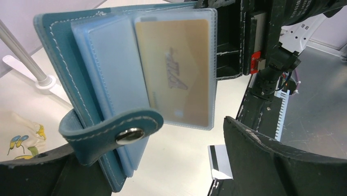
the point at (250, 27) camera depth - 0.121 m.
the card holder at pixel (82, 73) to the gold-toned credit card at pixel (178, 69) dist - 0.064 m.
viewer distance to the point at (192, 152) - 0.460 m.
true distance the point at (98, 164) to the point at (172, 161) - 0.374 m.
